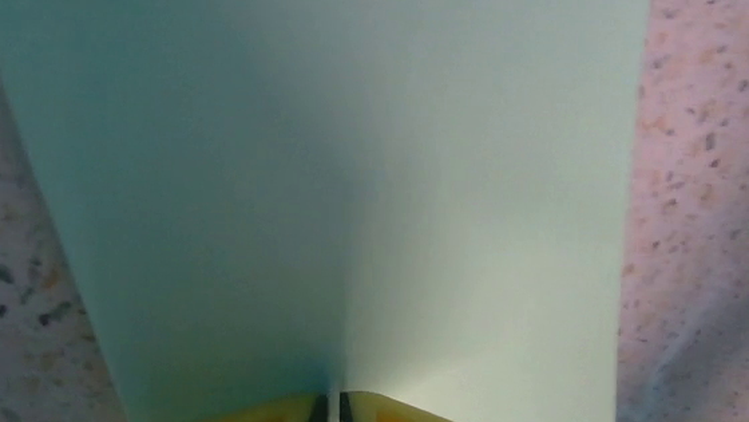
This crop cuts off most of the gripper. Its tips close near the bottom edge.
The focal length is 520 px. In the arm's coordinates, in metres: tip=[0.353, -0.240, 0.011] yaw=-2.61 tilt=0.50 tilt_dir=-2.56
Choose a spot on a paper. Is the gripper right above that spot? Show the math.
Paper: at (331, 164)
Spot straight below the gripper: (328, 414)
Error right in the image ~ 0.000 m
Error up in the image ~ 0.048 m
Image right, in the arm's axes = (cos(yaw), sin(yaw)) = (cos(-2.61), sin(-2.61)) = (-0.862, -0.507)
Image up, in the arm's axes = (-sin(yaw), cos(yaw)) = (0.507, -0.862)
Move = error right * image right + error up * image up = 0.000 * (-0.862, -0.507) + 0.048 * (0.507, -0.862) = (0.024, -0.041) m
Target = tip + move = (0.353, -0.240) + (0.024, -0.041) = (0.377, -0.281) m
Length of the move = sqrt(0.024**2 + (-0.041)**2) = 0.048 m
Lined up (within 0.02 m)? 0.048 >= 0.02, so no
